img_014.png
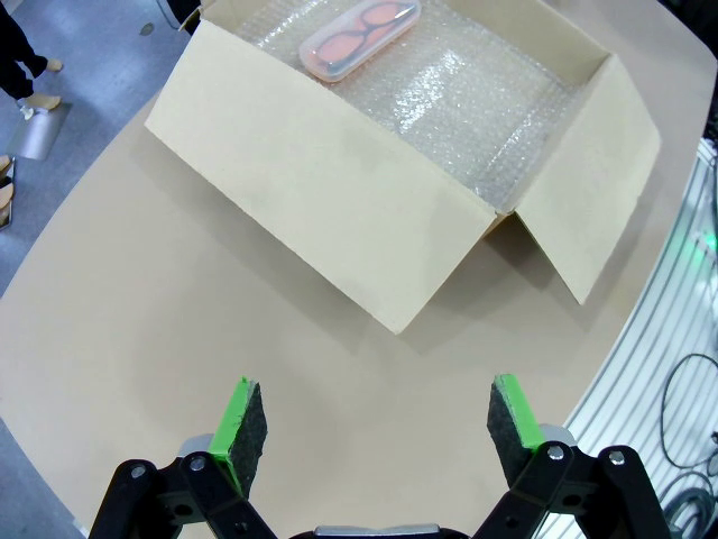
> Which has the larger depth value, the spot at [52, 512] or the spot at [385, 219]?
the spot at [52, 512]
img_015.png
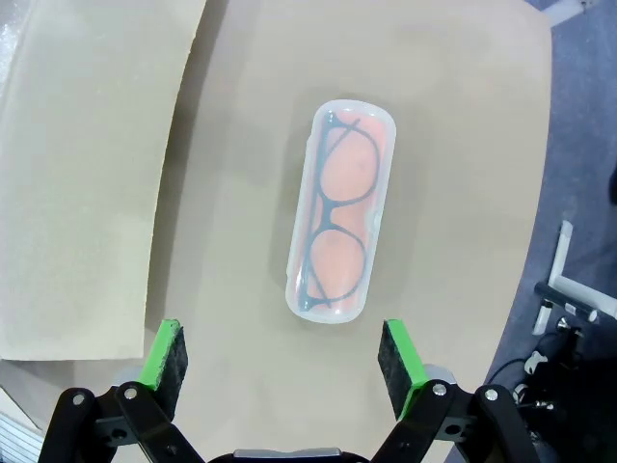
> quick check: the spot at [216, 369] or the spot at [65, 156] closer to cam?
the spot at [65, 156]
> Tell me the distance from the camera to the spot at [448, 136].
258 mm
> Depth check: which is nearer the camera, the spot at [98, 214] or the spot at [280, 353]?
the spot at [98, 214]
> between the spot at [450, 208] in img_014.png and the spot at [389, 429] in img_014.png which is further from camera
the spot at [389, 429] in img_014.png
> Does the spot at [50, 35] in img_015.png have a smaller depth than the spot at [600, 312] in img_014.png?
yes
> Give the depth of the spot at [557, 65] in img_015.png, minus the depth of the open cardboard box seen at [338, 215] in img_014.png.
700 mm
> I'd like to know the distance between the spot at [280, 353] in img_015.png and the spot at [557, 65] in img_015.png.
1503 mm
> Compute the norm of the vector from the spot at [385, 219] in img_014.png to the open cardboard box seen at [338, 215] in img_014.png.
39 mm
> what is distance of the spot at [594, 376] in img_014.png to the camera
371 mm
